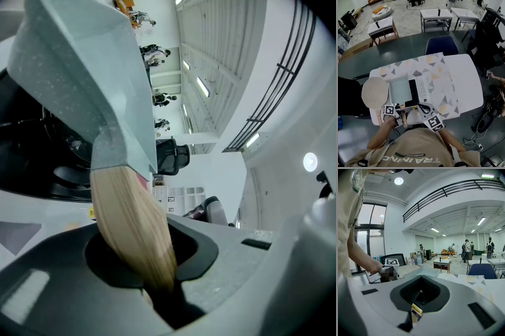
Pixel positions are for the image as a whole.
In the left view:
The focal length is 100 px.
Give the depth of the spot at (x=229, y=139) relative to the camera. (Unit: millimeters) 2616 mm
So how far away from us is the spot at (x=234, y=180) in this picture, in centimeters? 317.7 cm
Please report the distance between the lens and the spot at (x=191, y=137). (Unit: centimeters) 269.9 cm
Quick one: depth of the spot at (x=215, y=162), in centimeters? 337.7 cm
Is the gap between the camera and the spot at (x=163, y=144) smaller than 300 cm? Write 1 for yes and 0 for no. 1
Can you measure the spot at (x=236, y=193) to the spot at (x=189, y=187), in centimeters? 164.6 cm
